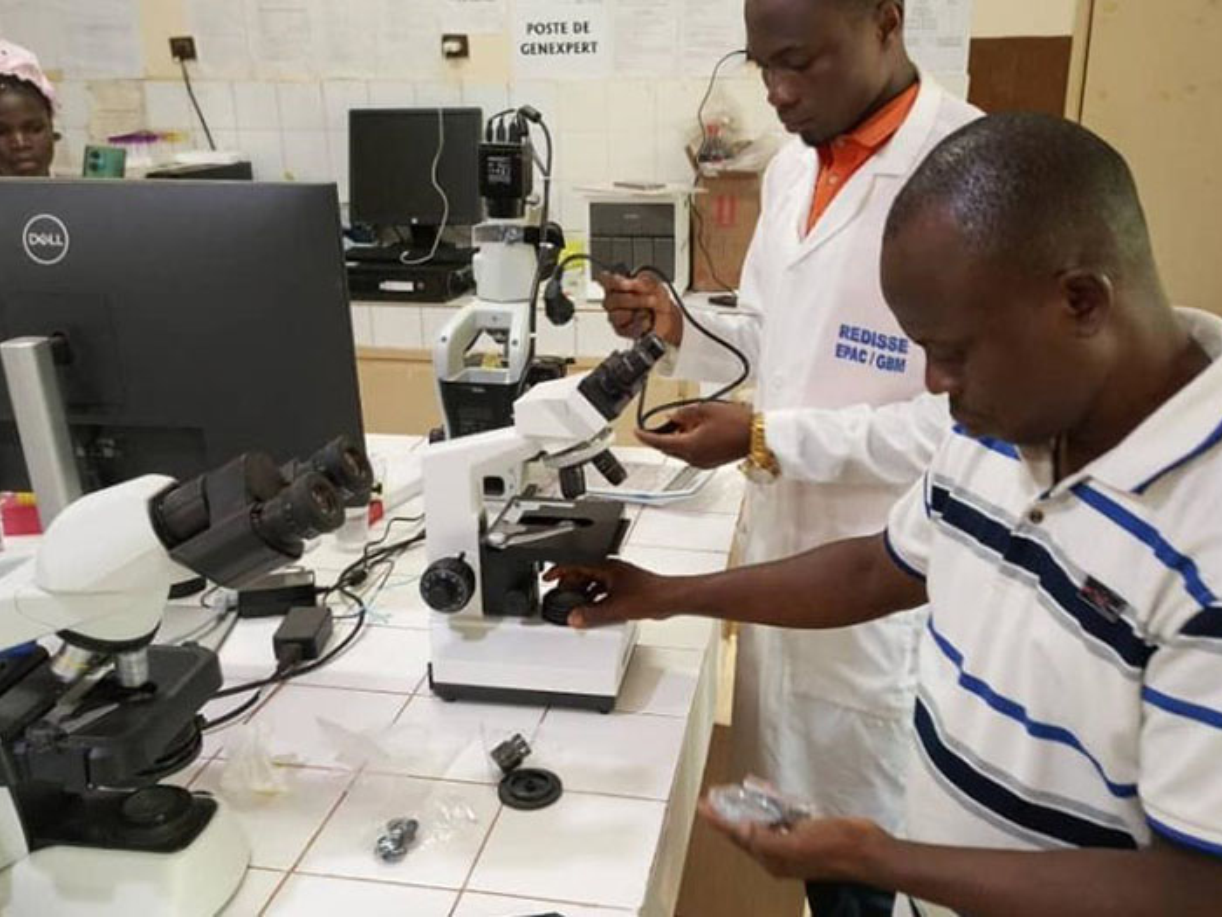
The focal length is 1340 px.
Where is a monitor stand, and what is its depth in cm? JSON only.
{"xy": [42, 421], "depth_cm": 115.3}
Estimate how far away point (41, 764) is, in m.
0.899
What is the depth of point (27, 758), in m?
0.899
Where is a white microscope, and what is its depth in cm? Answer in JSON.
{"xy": [86, 706], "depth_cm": 92.7}
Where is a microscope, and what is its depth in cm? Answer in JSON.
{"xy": [500, 292], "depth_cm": 141.5}
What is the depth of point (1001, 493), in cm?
92.9
